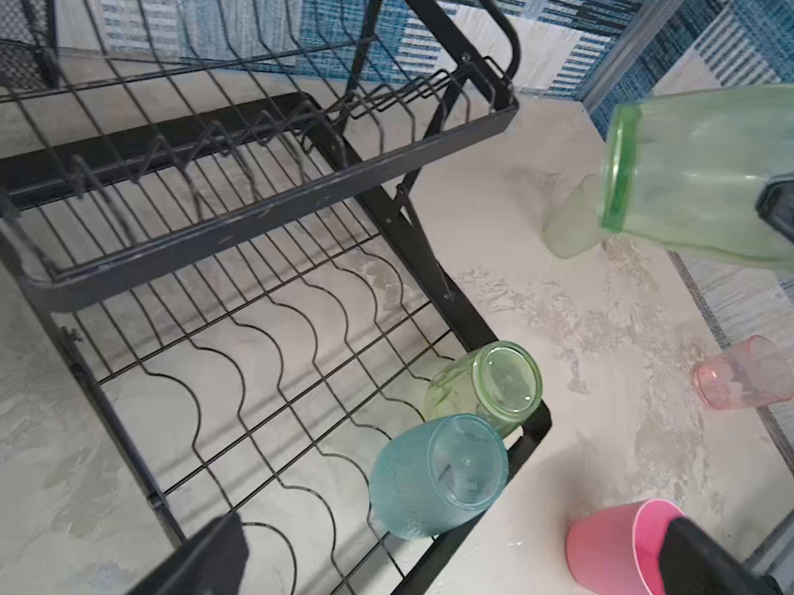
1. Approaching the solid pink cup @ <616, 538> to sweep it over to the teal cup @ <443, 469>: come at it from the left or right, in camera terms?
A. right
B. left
A
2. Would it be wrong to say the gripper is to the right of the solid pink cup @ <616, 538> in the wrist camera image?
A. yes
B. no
A
